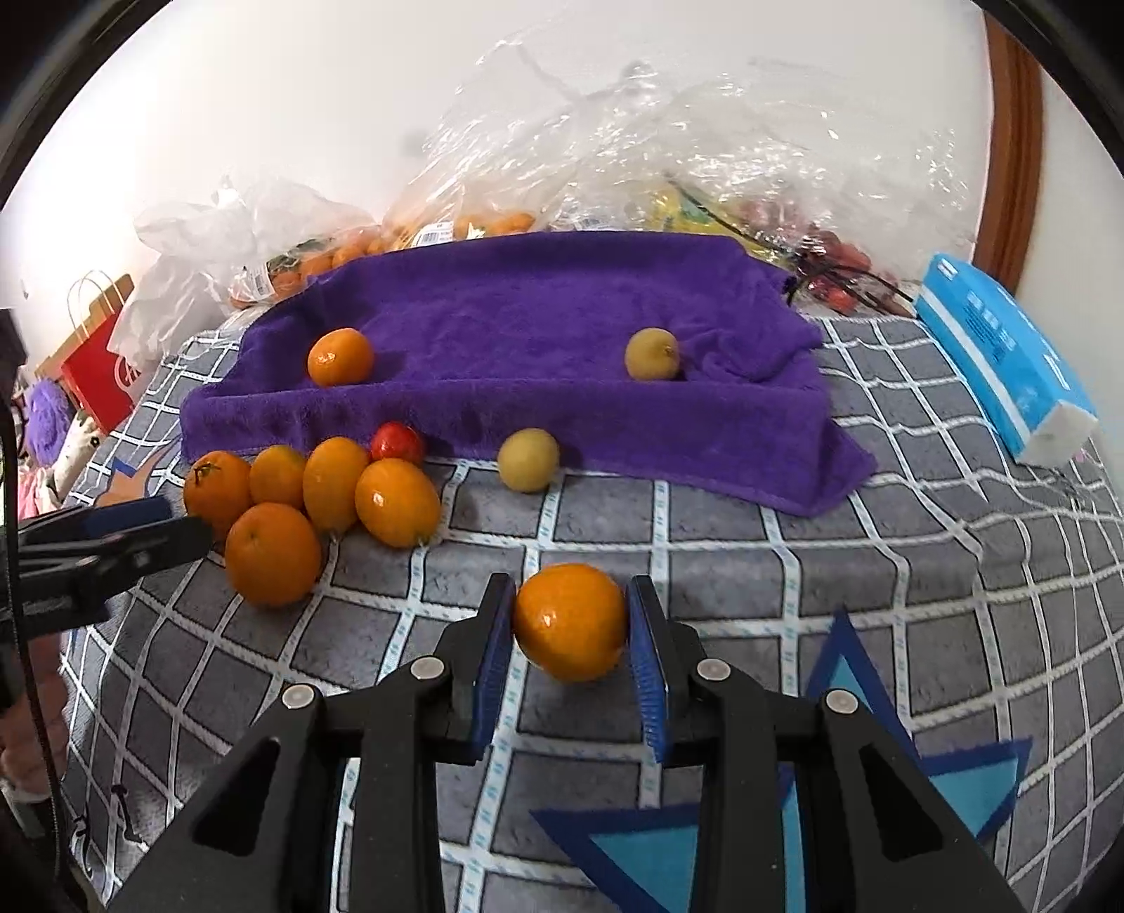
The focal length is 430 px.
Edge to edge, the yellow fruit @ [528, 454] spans 2.4 cm.
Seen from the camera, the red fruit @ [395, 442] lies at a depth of 16.8 cm.
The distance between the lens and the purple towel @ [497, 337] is 25.2 cm.
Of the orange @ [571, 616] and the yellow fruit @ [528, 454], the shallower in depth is the orange.
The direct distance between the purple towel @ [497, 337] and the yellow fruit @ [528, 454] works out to 12.1 cm.
